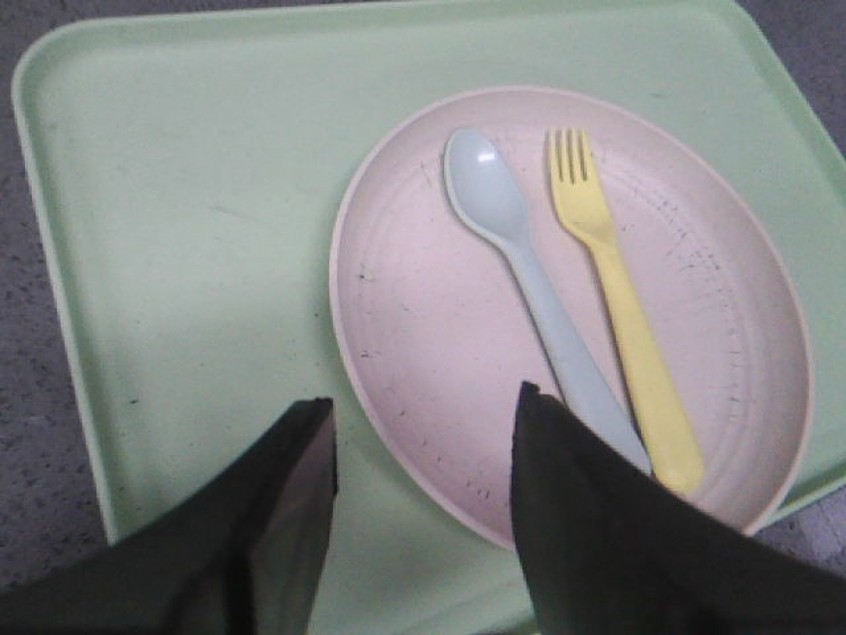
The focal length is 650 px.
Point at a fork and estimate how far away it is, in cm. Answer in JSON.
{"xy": [583, 211], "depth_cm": 29.5}
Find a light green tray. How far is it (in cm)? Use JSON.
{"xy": [194, 144], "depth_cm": 26.0}
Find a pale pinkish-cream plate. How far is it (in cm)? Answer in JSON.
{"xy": [439, 343], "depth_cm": 25.1}
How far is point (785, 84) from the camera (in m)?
0.373
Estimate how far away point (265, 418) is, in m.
0.225
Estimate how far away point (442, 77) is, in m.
0.311
